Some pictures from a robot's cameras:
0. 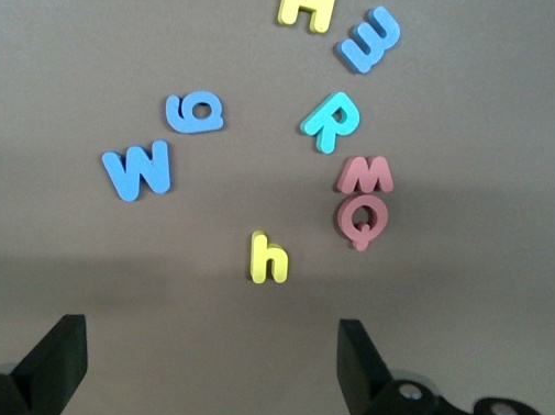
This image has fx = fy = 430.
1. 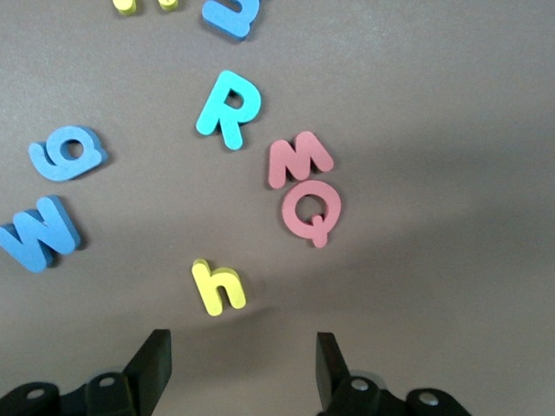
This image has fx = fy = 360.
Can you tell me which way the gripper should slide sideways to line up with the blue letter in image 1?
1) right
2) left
2
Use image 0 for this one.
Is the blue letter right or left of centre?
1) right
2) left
2
